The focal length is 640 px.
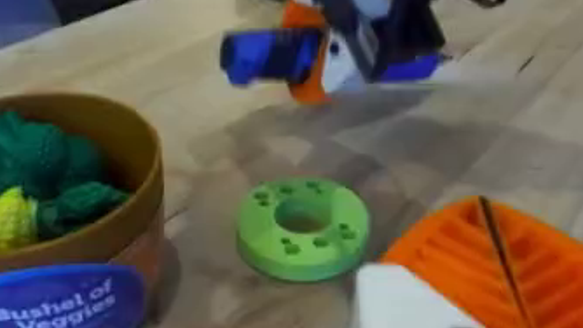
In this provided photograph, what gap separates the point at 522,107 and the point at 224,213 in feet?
0.992

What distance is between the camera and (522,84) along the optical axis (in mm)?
611

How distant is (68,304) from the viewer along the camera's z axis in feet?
0.980

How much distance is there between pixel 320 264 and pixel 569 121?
306 mm

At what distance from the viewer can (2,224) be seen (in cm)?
28.5

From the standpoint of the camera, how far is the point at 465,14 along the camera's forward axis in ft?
2.459

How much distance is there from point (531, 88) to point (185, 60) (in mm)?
339

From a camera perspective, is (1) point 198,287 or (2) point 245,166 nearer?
(1) point 198,287

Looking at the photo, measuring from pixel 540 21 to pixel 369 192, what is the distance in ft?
1.328

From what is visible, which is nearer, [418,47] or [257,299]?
[257,299]

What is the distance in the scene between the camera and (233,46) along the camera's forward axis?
0.460m

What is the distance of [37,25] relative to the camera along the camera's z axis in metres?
1.656

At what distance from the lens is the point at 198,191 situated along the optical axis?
46.7cm

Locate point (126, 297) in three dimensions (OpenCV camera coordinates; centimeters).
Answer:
(-8.3, 6.8, 32.4)

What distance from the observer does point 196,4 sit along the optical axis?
2.474 feet

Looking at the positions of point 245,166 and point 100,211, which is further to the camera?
point 245,166

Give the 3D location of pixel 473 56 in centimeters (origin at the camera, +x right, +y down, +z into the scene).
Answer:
(19.1, -11.2, 65.9)

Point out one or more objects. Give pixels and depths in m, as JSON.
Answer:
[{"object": "bucket", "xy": [54, 313], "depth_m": 0.298}, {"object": "disc", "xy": [301, 229], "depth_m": 0.427}, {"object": "screwdriver", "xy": [266, 54], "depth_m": 0.455}]
